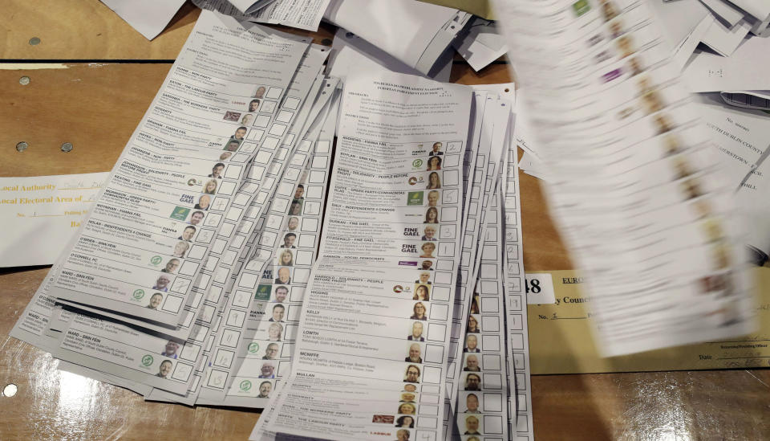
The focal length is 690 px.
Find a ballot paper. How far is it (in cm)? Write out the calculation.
Location: (380, 265)
Endpoints: (348, 435), (415, 79)
Size in pixels = sqrt((415 - 348)^2 + (435 - 79)^2) = 362 px
True size ≈ 45.0 cm
Distance = focal length * true size / size in pixels = 690 * 45.0 / 362 = 85.8 cm
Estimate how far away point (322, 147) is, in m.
0.950
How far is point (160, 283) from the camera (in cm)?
84.3
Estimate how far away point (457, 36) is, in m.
0.988
